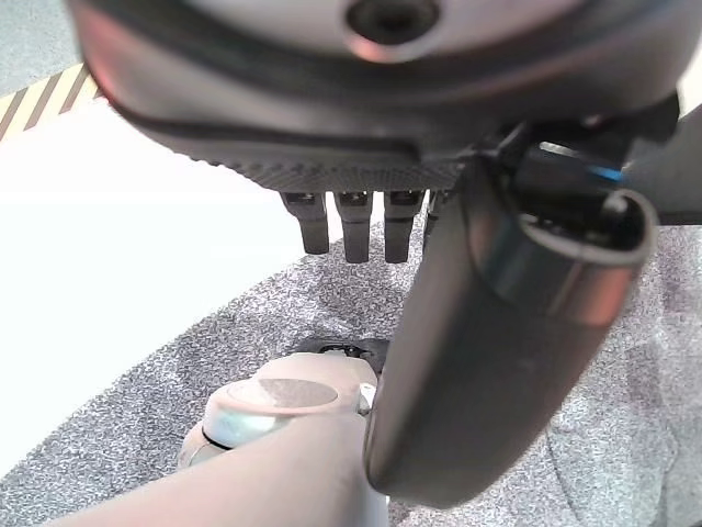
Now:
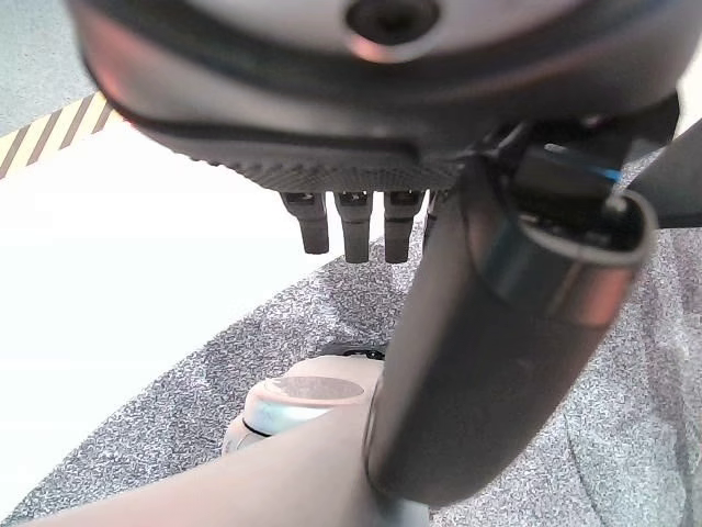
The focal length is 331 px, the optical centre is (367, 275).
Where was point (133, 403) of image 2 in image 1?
[99, 398]
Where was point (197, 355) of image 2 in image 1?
[168, 348]
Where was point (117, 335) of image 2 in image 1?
[83, 327]
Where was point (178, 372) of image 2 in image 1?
[147, 366]
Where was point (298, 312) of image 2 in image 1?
[275, 305]
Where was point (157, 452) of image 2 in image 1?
[125, 449]
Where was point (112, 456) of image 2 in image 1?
[77, 452]
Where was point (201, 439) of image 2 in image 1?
[171, 436]
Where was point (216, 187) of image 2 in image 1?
[190, 172]
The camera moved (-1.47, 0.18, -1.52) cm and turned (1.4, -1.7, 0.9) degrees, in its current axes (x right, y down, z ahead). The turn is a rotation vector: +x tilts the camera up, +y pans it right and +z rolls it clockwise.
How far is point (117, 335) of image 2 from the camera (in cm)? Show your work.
In image 1: (83, 327)
Lens distortion: small
With the camera's turn undone = (83, 327) rotated by (-1.4, 1.7, -0.9) degrees = (99, 338)
Disparity in x = 99 − 117 = -18 px
Pixels from centre = 99 − 367 = -268 px
Depth = (focal length × move right − pixels from centre × move ahead) ÷ disparity = (331 × (-1.47) − (-268) × (-1.52)) ÷ (-18) = (-486.57 − 407.36) ÷ (-18) = -893.93 ÷ (-18) = 49.7 cm
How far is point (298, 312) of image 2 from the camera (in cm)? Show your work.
In image 1: (275, 305)
Lens distortion: small
With the camera's turn undone = (275, 305) rotated by (-1.4, 1.7, -0.9) degrees = (286, 314)
Disparity in x = 286 − 298 = -12 px
Pixels from centre = 286 − 367 = -81 px
Depth = (focal length × move right − pixels from centre × move ahead) ÷ disparity = (331 × (-1.47) − (-81) × (-1.52)) ÷ (-12) = (-486.57 − 123.12) ÷ (-12) = -609.69 ÷ (-12) = 50.8 cm
